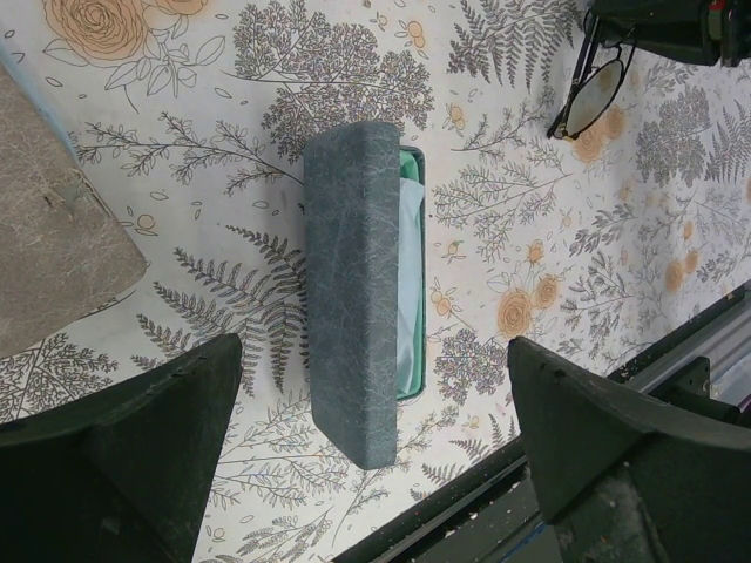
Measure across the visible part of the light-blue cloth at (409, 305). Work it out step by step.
True size ~ 13.5 cm
Edges: (407, 393), (412, 181)
Size in pixels = sqrt((412 - 407)**2 + (393 - 181)**2) = 212 px
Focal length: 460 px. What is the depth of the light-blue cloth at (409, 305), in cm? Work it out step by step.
Distance from the camera = focal length * true size / size in pixels = 460 * 13.5 / 212 = 29.3 cm
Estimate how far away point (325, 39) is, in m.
0.26
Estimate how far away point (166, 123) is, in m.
0.22
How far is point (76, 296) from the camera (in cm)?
18.1
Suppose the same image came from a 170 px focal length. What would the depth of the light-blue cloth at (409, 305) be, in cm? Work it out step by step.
Distance from the camera = focal length * true size / size in pixels = 170 * 13.5 / 212 = 10.8 cm
